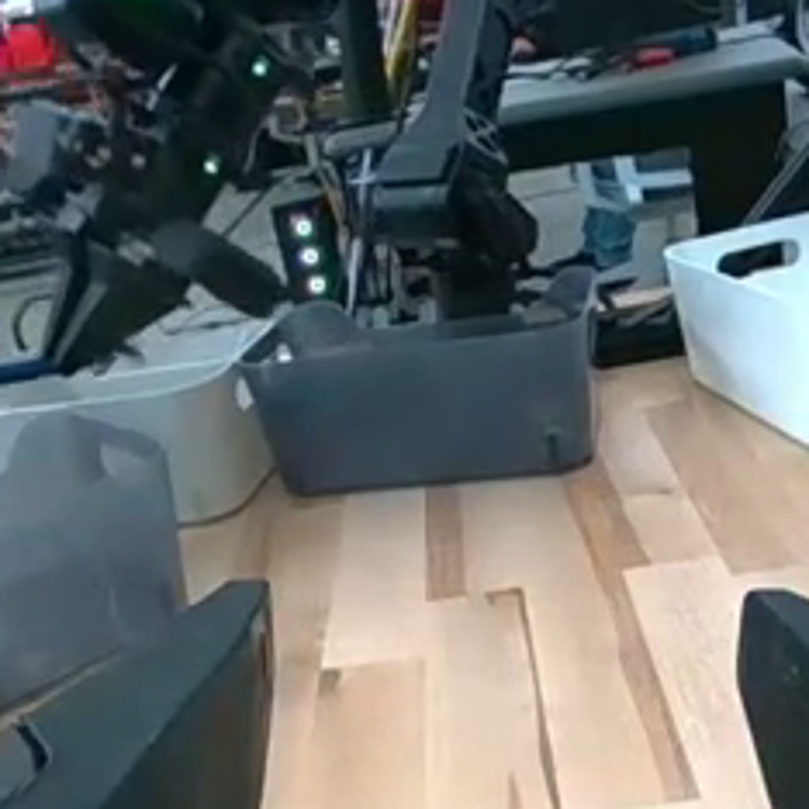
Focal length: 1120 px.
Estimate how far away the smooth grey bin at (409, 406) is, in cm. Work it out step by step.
Real size ≈ 15.5 cm
Edges: (259, 412), (588, 368)
Size in the image = sqrt((588 - 259)^2 + (412 - 368)^2) = 332 px
Distance from the camera = focal length * real size / size in the image = 1120 * 15.5 / 332 = 52.3 cm
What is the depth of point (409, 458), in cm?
52.7
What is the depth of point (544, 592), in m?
0.388
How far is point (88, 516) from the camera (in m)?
0.424
